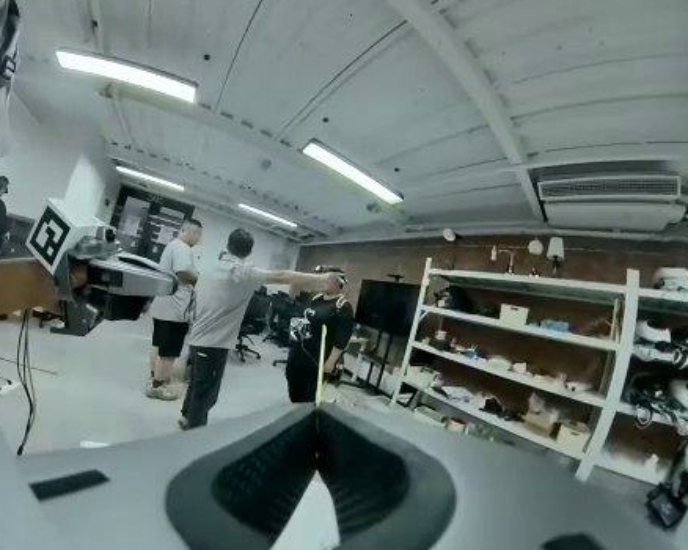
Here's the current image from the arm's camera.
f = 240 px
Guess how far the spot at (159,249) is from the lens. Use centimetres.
Close to 418.3 centimetres.

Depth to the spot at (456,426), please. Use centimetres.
The camera is 181.2 centimetres from the spot at (456,426).

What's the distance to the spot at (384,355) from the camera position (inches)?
124.7 inches from the camera.

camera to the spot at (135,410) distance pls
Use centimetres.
It's about 131.0 centimetres away.

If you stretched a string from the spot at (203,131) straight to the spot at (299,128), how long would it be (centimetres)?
Estimated: 121.4 centimetres.

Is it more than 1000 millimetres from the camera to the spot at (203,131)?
Yep.

